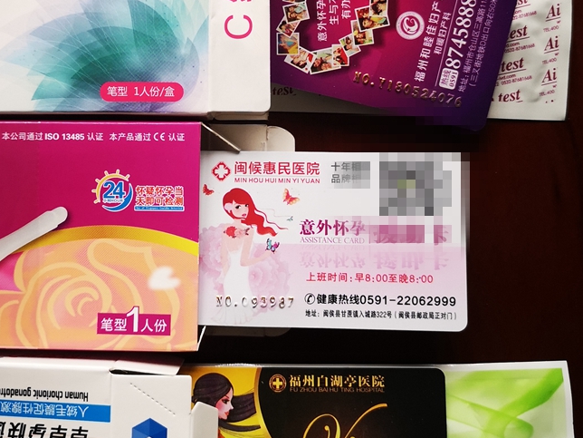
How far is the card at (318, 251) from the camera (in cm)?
23.3
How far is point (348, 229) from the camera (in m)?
0.233
